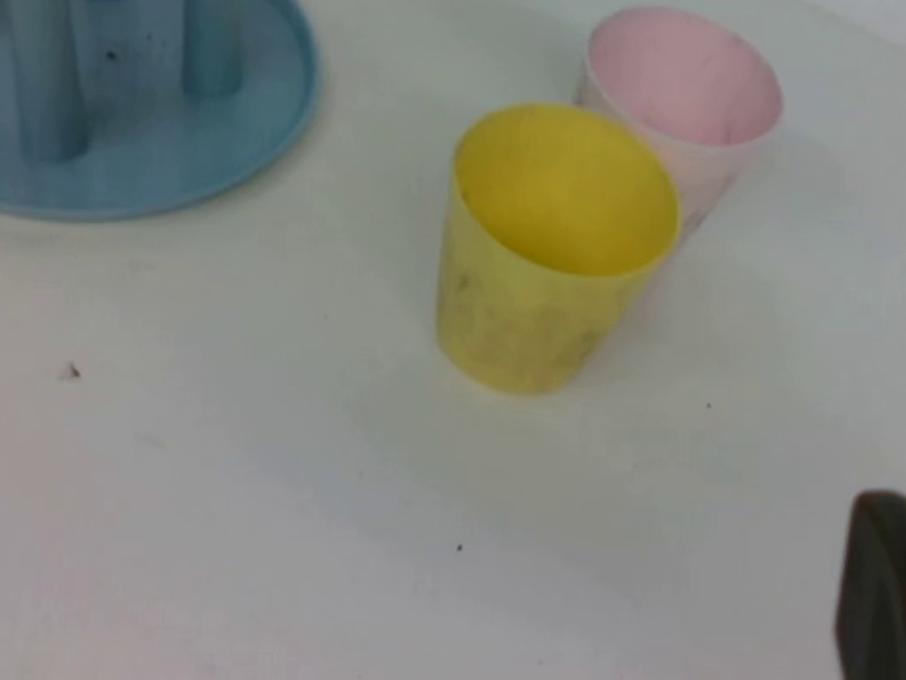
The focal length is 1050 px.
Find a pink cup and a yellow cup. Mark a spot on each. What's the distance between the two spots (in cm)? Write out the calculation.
Pink cup: pixel (669, 74), depth ≈ 42.8 cm
Yellow cup: pixel (565, 213), depth ≈ 38.7 cm
Offset in the image plane ≈ 7.4 cm
Depth offset = 42.8 − 38.7 = 4.1 cm
Total distance = √(offset in the image plane² + depth offset²) = √(7.4² + 4.1²) = 8.5 cm
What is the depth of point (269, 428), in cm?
35.5
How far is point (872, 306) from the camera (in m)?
0.462
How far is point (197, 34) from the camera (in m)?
0.425
